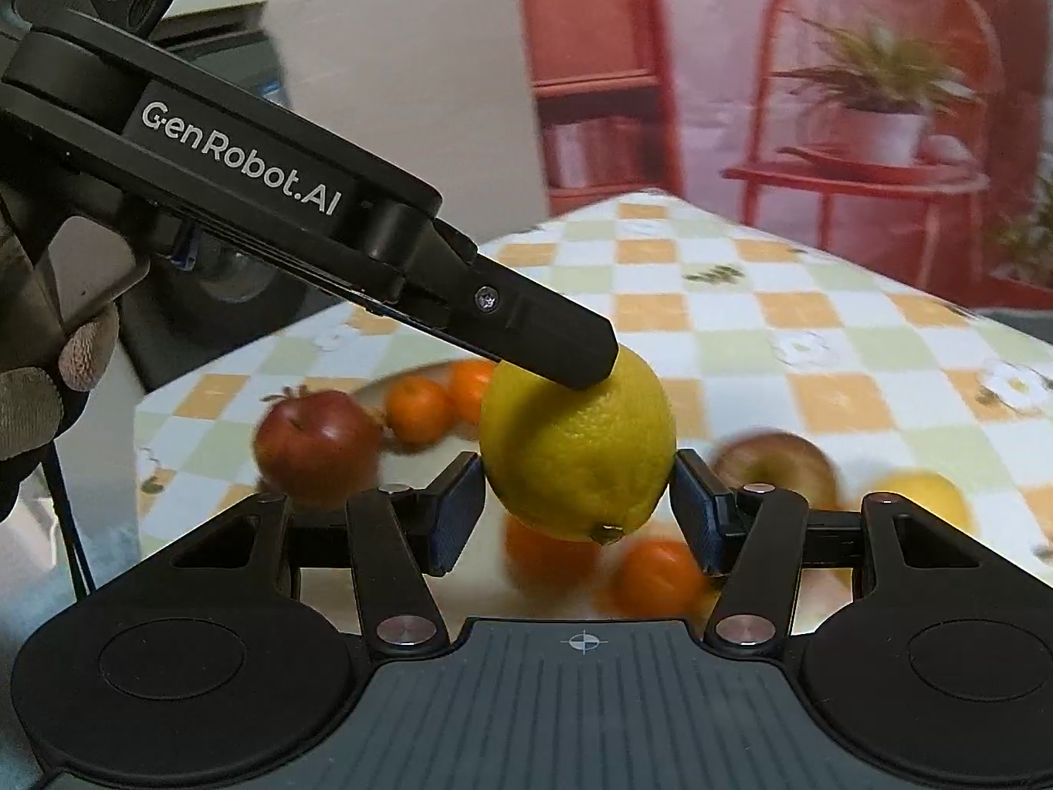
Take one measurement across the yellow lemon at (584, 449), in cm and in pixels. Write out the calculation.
Real size ≈ 4.8 cm
Edge pixels: (483, 463), (675, 437)
Apparent size = √((675 - 483)² + (463 - 437)²) = 194 px
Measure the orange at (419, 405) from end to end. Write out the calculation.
Real size ≈ 3.9 cm
Edge pixels: (419, 376), (419, 446)
Apparent size = 446 - 376 = 70 px
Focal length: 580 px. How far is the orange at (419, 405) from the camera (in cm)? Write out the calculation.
Depth = focal length × real size / apparent size = 580 × 3.9 / 70 = 32.3 cm
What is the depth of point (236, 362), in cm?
41.7
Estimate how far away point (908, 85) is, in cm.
70.5
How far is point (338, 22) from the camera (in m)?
1.049
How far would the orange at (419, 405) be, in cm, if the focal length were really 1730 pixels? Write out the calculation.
Depth = focal length × real size / apparent size = 1730 × 3.9 / 70 = 96.4 cm
